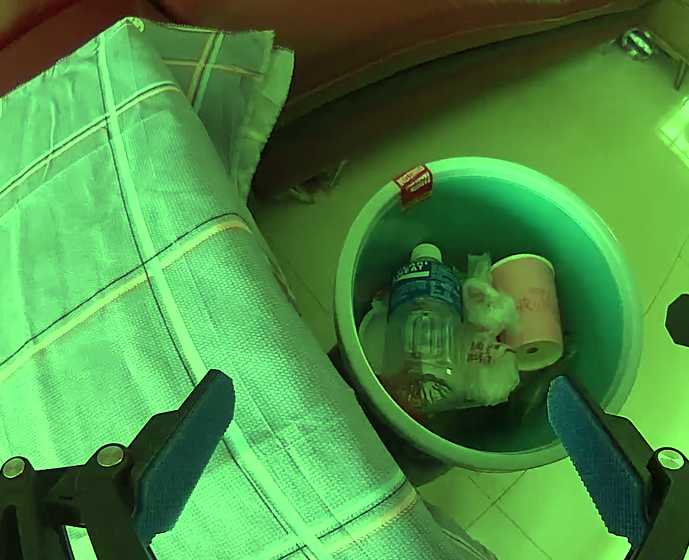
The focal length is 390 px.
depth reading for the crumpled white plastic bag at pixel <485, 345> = 27.2 centimetres
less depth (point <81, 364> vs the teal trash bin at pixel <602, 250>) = point <81, 364>
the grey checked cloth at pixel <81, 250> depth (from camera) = 19.6 centimetres
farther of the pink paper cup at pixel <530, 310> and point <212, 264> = the pink paper cup at pixel <530, 310>
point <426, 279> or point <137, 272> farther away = point <426, 279>
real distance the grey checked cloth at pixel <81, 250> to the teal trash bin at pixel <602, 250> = 37.2 centimetres
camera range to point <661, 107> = 100.0 centimetres
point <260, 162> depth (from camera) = 54.7 centimetres
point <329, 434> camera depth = 15.9 centimetres
